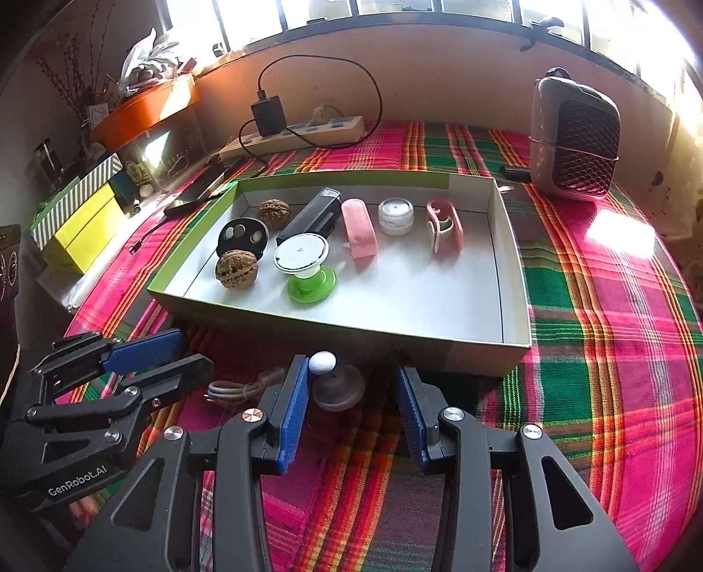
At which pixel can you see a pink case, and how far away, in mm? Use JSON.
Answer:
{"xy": [359, 227], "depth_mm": 179}

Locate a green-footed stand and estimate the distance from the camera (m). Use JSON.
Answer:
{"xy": [308, 264], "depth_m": 0.150}

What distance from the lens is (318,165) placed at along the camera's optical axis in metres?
0.312

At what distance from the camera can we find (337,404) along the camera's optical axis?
0.117m

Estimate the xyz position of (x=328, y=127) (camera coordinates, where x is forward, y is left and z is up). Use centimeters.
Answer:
(35.4, 3.1, 25.5)

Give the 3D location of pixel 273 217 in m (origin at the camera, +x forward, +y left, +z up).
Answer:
(0.214, 0.064, 0.066)

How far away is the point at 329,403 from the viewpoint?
11.7 centimetres

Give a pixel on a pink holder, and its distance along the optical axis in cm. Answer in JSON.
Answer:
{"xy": [446, 225], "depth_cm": 18.4}

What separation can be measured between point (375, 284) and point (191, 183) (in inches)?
14.66

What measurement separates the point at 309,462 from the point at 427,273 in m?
0.133

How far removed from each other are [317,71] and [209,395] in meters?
0.523

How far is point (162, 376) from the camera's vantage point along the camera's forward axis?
0.334 feet

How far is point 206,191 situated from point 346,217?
9.60 inches

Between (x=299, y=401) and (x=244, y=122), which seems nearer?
(x=299, y=401)

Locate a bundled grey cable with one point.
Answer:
[237, 390]

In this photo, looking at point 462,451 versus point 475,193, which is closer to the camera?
point 462,451

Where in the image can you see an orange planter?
[141,110]

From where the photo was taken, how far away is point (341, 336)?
12.4 cm

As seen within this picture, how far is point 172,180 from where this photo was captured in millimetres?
440

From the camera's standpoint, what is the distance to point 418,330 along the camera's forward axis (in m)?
0.149

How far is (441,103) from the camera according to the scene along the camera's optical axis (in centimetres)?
36.5

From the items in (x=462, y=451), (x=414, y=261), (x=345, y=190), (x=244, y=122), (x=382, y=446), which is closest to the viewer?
(x=462, y=451)

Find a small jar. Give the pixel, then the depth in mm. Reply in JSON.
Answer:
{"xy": [396, 216], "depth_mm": 188}
